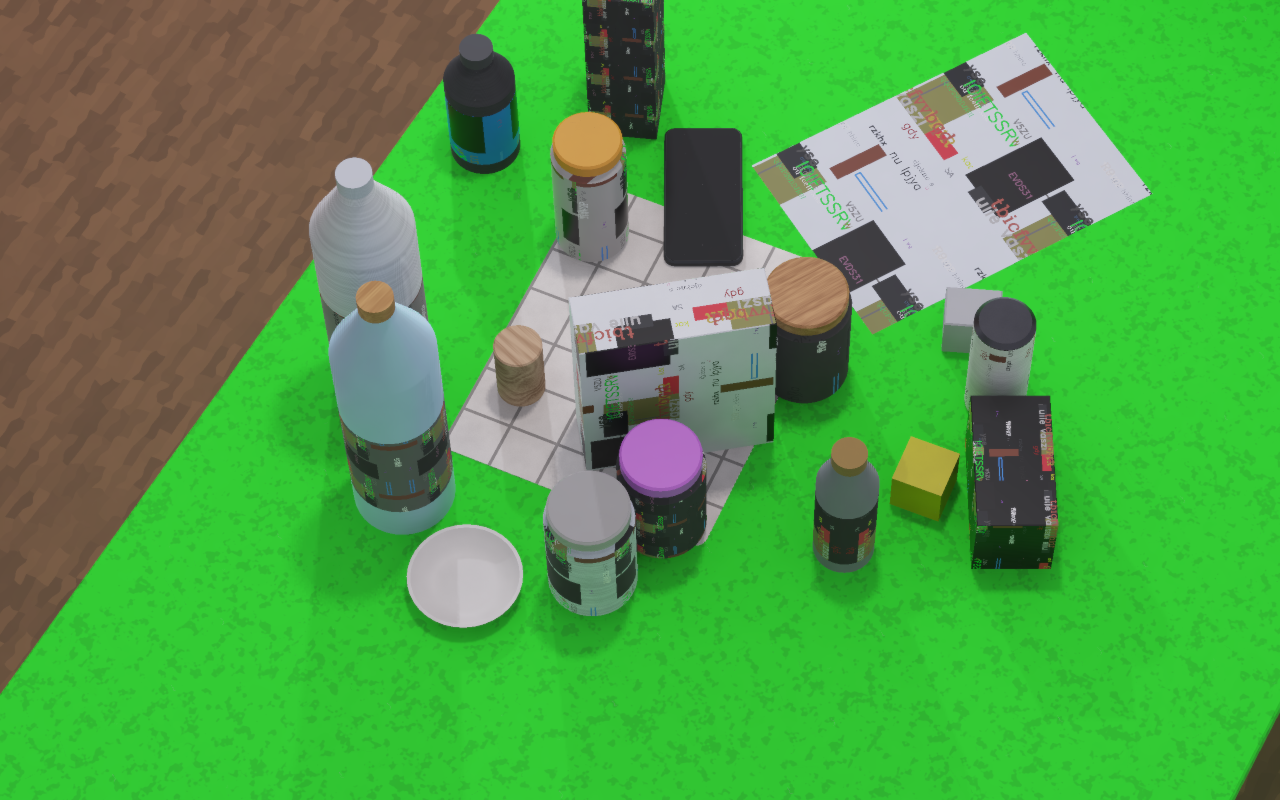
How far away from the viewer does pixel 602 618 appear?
294.9cm

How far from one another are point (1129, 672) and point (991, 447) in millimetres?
220

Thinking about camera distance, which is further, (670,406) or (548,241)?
(548,241)

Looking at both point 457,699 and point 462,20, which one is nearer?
point 457,699

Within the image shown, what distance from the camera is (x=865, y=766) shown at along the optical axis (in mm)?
2874

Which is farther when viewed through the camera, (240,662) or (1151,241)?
(1151,241)

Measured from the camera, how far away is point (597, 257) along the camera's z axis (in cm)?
311.9

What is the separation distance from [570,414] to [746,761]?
14.37 inches

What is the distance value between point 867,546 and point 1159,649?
0.259 meters

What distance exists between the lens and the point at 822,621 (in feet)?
9.657

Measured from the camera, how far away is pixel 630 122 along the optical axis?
3181 millimetres

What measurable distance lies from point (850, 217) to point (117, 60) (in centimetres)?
121.1

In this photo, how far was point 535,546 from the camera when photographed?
117.54 inches

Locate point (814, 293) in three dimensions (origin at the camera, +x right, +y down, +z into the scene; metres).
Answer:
(0.148, -0.090, 2.961)

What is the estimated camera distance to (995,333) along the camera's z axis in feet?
9.610

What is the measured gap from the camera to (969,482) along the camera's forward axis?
298.0 centimetres

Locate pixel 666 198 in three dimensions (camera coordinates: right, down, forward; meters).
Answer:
(0.024, -0.182, 3.155)
